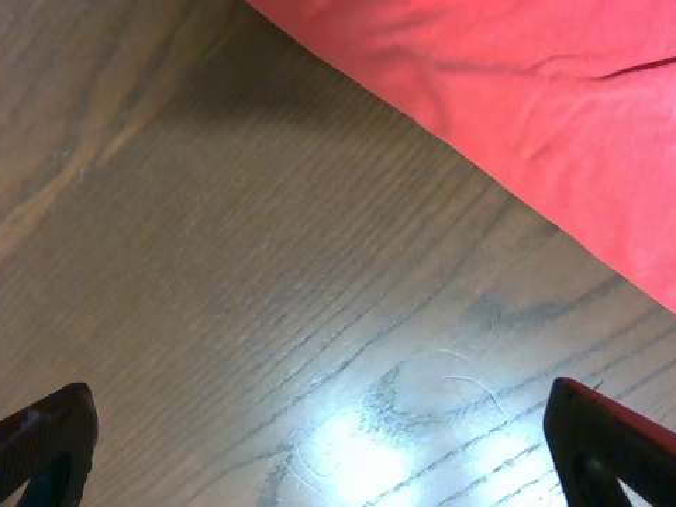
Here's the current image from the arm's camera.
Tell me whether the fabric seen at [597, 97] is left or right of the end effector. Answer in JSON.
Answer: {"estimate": "right"}
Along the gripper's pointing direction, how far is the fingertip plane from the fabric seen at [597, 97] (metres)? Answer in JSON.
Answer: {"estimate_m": 0.150}
